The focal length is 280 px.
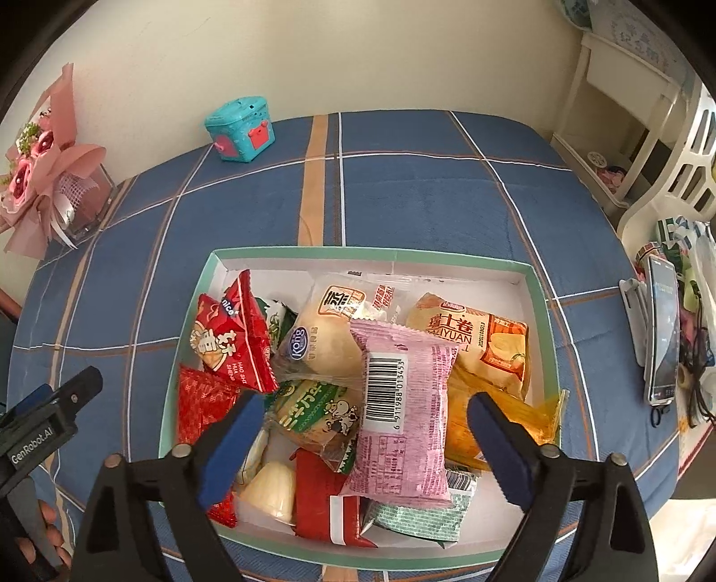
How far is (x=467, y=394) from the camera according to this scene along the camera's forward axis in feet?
0.501

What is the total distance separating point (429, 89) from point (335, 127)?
18.9cm

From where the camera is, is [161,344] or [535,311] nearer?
[535,311]

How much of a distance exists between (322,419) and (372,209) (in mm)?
210

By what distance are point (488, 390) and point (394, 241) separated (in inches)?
6.28

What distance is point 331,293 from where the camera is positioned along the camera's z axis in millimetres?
176

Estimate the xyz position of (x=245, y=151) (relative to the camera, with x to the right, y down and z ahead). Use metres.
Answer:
(-0.167, -0.234, 0.317)

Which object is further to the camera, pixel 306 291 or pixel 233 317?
pixel 306 291

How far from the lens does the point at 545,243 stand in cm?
25.1

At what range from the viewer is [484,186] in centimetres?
28.7

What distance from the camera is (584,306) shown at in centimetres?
21.8

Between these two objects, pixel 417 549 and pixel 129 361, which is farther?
pixel 129 361

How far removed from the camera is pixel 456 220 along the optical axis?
26.3 cm

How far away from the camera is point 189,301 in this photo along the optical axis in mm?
237

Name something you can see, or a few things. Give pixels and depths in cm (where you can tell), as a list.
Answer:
- phone (662, 331)
- orange roll pack (483, 340): 16.6 cm
- pink barcode packet (402, 403): 12.6 cm
- green-rimmed white box (543, 313): 18.7 cm
- red packet (233, 336): 14.9 cm
- bun pack (331, 331): 16.3 cm

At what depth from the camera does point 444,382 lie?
0.130m

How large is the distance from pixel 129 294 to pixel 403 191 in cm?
35.0

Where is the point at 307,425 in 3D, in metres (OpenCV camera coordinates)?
(-0.032, 0.064, 0.148)
